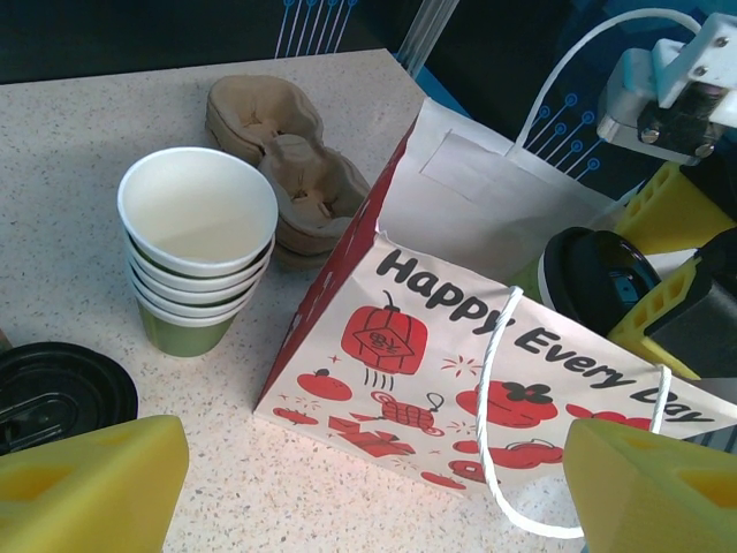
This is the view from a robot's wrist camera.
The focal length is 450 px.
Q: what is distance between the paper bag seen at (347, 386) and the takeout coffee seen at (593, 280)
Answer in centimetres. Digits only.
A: 16
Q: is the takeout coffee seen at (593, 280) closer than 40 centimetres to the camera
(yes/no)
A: yes
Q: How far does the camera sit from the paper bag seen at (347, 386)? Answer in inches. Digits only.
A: 12
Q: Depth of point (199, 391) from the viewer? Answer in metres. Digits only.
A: 0.37
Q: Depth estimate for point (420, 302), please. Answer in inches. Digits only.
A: 8
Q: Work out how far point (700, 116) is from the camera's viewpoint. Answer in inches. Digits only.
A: 6
